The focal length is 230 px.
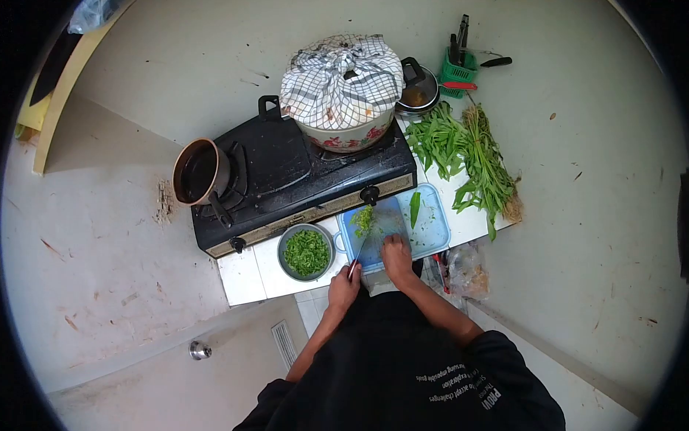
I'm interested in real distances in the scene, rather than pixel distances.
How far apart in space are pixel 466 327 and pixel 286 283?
1.782ft

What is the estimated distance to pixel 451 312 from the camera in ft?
1.302

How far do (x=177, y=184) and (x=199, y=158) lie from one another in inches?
4.89

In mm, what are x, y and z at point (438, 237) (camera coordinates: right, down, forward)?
(279, 63, 634)

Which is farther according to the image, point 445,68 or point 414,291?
point 445,68

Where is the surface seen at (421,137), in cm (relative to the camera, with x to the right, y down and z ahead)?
(24.0, -24.7, 65.6)

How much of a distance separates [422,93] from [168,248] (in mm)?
942

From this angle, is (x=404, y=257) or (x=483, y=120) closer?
(x=404, y=257)

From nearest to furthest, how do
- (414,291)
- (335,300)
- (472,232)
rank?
(414,291) < (335,300) < (472,232)

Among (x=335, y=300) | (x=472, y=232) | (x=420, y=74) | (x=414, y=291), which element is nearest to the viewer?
(x=420, y=74)

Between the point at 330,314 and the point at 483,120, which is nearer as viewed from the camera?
the point at 330,314

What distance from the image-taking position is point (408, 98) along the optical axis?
674mm

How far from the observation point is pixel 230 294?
2.366ft

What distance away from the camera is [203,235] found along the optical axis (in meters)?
0.628

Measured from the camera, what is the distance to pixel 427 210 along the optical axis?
2.140 feet

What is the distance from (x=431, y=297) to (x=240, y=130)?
0.721 meters

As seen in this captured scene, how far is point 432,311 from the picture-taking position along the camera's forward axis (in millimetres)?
422

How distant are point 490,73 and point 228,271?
1115mm

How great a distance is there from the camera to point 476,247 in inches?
39.71

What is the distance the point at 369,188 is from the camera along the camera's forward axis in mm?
597

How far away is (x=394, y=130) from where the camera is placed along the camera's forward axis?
0.575 meters

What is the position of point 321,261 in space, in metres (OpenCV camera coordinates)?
(-0.066, 0.131, 0.644)

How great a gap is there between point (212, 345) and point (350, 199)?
712 mm
